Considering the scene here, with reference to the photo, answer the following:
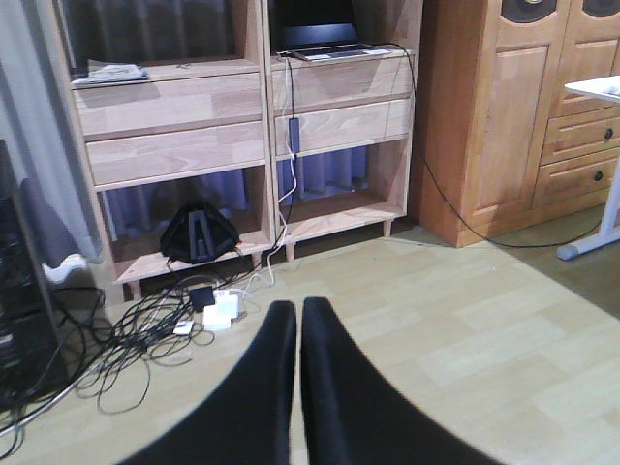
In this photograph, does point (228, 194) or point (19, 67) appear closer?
point (19, 67)

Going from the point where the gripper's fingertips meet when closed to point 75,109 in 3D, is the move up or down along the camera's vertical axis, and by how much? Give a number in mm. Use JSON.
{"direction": "up", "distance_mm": 318}

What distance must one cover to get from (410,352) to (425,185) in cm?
83.4

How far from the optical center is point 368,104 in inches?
68.11

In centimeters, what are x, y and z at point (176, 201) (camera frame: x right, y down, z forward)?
(-50.9, -4.2, 198.4)

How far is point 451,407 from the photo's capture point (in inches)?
49.37

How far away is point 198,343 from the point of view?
1.50 m

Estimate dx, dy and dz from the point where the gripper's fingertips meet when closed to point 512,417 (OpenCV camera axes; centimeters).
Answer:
(53.9, 49.2, 110.1)

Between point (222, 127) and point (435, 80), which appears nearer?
point (222, 127)

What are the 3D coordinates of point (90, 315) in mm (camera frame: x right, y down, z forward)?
(-707, 353, 1629)

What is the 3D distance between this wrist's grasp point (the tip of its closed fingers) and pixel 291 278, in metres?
1.71

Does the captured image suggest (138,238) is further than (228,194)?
No

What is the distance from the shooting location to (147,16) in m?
1.67

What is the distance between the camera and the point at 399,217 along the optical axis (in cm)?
221.5

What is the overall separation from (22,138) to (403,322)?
4.797 feet

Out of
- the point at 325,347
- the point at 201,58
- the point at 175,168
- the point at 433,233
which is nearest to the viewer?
the point at 325,347

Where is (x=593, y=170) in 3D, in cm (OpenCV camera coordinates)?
(130.9, -18.3, 215.2)

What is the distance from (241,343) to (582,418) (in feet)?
3.09

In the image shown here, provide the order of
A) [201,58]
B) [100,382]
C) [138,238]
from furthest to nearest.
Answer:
[138,238] → [201,58] → [100,382]

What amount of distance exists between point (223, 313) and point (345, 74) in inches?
35.91

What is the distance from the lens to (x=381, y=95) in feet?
5.70

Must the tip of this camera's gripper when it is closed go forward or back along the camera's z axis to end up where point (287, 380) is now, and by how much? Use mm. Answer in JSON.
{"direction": "back", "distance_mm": 40}

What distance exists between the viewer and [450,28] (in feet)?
5.63

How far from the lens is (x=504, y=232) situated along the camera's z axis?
6.711 ft

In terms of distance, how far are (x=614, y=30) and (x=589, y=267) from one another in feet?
3.03

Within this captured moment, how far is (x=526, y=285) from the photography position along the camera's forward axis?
1.72 meters

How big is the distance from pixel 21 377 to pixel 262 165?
951 mm
